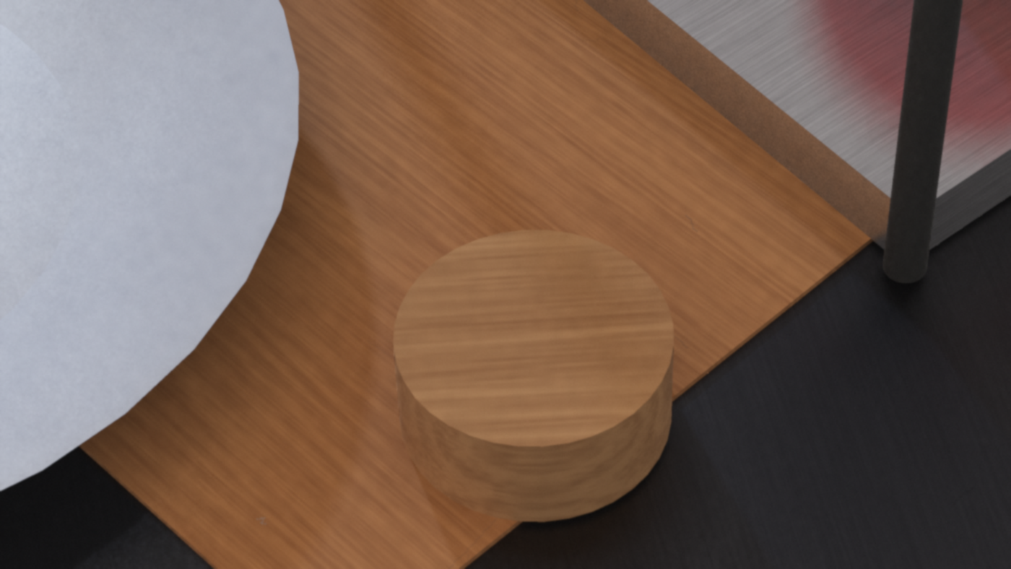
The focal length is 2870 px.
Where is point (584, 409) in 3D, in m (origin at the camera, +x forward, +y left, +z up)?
(0.491, -0.014, -0.021)

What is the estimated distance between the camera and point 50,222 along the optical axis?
54.6 cm

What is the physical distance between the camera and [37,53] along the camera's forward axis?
0.576 meters

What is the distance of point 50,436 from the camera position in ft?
1.621

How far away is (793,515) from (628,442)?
0.033 meters

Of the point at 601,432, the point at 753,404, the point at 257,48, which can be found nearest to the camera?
the point at 601,432

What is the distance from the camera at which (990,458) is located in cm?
51.1

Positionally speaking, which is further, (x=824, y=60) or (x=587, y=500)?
(x=824, y=60)

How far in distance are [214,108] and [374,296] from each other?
4.9 cm

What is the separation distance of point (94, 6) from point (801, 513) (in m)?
0.181

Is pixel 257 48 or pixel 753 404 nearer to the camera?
pixel 753 404

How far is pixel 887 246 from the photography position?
53.3cm

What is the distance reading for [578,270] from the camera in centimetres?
51.2

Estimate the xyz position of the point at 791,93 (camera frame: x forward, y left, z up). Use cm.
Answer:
(54.9, -5.5, 3.7)

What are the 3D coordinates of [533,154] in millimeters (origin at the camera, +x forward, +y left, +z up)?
(560, -5, 25)

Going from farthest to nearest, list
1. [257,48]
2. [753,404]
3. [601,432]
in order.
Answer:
[257,48] > [753,404] > [601,432]

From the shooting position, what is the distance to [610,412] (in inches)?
19.33

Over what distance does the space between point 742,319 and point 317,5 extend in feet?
0.390

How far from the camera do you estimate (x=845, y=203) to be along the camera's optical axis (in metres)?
0.545

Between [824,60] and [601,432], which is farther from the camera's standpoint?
[824,60]

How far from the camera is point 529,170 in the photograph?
1.830ft

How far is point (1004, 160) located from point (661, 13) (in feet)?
0.244

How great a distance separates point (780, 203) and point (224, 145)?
0.351 ft
